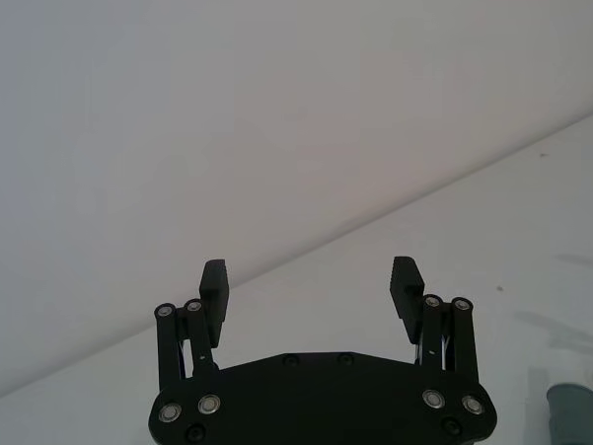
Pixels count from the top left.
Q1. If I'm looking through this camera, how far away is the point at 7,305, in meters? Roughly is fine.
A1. 0.28 meters.

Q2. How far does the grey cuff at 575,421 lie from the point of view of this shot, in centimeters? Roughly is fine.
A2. Depth: 18 centimeters.

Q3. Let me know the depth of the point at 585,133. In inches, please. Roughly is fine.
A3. Maybe 20 inches.

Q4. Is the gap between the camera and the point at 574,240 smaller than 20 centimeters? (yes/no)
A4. No

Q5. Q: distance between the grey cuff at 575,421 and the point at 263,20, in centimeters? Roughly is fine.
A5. Somewhere around 30 centimeters.

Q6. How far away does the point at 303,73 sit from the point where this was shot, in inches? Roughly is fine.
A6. 12 inches or so.

